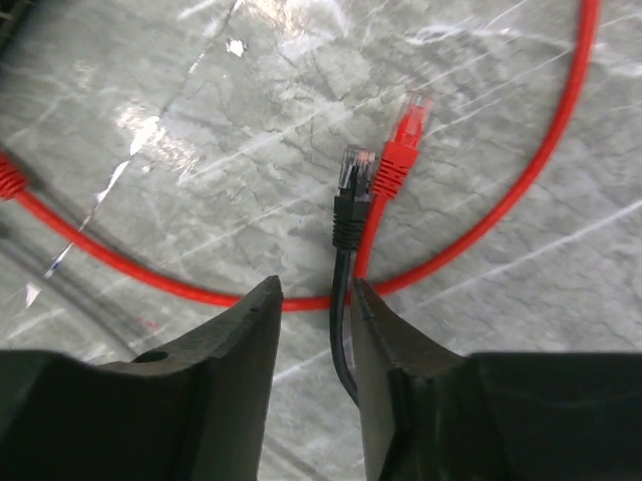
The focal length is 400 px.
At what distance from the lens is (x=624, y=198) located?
18.1 centimetres

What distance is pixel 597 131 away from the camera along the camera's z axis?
16.9 centimetres

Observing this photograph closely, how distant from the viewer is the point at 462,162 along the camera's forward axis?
171mm

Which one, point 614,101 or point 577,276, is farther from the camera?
point 577,276

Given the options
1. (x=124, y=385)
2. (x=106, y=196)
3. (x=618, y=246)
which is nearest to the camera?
(x=124, y=385)

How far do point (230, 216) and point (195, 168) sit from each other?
0.025 meters

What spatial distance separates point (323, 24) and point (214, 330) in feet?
0.395

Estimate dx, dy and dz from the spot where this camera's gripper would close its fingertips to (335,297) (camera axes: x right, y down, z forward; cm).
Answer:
(0.9, 0.9, 3.3)

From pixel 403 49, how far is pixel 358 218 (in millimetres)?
69

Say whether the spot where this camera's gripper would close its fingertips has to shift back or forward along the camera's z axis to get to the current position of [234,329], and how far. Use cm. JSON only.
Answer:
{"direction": "back", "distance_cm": 5.6}

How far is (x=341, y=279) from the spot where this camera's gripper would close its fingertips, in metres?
0.030

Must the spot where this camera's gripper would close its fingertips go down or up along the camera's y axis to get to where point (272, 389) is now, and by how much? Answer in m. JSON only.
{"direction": "down", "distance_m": 0.060}

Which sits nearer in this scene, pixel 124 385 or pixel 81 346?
pixel 124 385

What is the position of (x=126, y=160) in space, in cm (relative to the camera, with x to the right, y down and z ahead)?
(-8.3, -3.2, 16.3)

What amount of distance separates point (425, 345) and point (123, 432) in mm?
60

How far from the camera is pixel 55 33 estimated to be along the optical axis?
145mm

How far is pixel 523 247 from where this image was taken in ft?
0.610

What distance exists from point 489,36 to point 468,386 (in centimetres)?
16.0

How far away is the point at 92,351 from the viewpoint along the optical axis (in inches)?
7.57

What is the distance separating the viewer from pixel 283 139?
0.163 meters

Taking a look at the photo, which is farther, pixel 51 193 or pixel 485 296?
pixel 485 296

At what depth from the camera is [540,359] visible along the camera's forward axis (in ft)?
0.113

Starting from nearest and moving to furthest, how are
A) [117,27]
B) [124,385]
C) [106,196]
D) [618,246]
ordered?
[124,385]
[117,27]
[106,196]
[618,246]

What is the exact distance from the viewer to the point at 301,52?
15.2cm

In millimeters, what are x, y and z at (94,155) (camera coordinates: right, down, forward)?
(-96, -34, 161)

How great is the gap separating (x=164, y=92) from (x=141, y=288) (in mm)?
88

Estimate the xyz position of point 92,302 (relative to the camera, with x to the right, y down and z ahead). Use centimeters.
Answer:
(-11.0, 3.0, 18.3)
